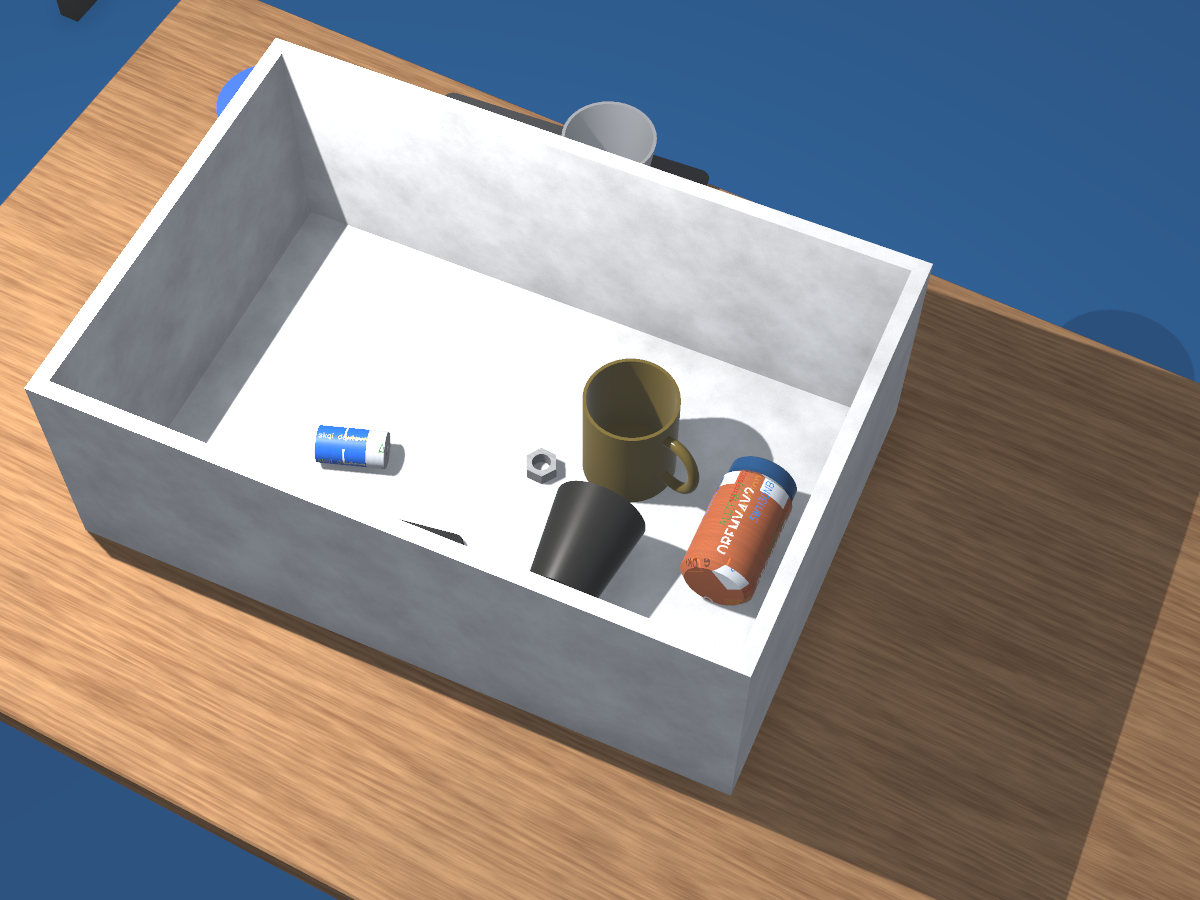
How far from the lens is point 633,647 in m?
1.44

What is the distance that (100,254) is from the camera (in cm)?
186.2

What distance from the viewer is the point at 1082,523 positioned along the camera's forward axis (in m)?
1.72

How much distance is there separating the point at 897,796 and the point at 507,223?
607 mm

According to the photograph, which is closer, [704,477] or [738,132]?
[704,477]

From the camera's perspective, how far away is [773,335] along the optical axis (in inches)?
68.29

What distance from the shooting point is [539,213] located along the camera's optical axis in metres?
1.73

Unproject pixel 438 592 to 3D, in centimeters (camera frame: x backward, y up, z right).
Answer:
(-150.1, -10.8, -12.3)

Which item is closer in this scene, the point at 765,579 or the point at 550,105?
the point at 765,579

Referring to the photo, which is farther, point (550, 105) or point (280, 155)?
point (550, 105)

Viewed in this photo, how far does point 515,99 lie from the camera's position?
10.575 feet

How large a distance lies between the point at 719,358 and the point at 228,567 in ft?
1.58

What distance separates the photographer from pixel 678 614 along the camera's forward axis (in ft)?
5.46

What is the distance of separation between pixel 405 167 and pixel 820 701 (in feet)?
1.96

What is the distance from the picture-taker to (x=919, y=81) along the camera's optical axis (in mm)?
3251

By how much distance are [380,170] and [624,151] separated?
0.813ft

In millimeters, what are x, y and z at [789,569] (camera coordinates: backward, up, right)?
(-1440, -87, 138)
